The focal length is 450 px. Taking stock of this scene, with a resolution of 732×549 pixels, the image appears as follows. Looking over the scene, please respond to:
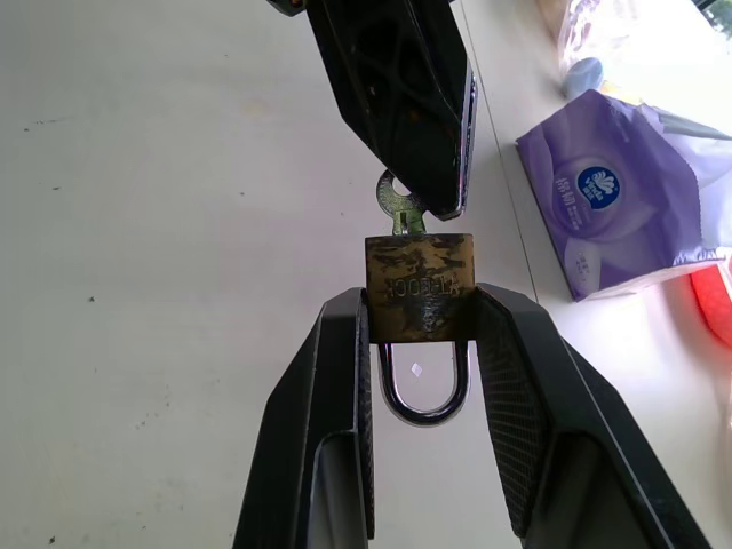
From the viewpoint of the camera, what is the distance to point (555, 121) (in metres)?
0.30

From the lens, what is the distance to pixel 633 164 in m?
0.26

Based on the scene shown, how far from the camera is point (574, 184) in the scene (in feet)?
0.95

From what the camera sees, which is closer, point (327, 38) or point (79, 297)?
point (327, 38)

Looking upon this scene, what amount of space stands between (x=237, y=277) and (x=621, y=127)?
24.2cm

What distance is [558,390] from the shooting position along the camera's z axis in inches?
2.46

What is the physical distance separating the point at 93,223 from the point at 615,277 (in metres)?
0.27

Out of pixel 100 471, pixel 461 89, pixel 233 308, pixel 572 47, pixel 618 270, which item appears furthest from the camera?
pixel 572 47

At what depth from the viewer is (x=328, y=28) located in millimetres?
93

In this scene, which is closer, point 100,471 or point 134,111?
point 100,471

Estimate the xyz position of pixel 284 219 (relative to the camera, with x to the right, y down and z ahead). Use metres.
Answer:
(-0.034, -0.025, 0.202)

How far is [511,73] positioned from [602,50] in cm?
7.1

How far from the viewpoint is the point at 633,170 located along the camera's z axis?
0.26 m

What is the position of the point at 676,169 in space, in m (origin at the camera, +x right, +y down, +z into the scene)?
(0.182, -0.060, 0.257)

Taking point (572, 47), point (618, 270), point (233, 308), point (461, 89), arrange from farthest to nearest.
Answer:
point (572, 47) > point (618, 270) > point (233, 308) > point (461, 89)

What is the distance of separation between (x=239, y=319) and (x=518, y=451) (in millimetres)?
128

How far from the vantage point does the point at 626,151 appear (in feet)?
0.87

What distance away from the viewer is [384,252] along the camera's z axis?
96mm

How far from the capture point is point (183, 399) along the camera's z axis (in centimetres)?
15.3

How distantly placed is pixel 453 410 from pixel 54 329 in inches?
4.85

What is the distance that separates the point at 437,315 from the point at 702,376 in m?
0.36

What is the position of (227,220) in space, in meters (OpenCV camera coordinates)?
(-0.055, -0.022, 0.186)

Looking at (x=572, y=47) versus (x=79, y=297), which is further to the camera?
(x=572, y=47)
